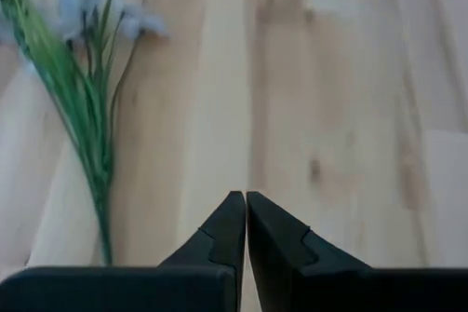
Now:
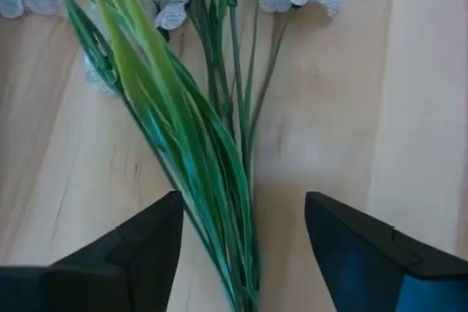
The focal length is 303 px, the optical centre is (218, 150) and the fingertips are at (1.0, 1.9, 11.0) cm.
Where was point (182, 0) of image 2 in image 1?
[79, 29]
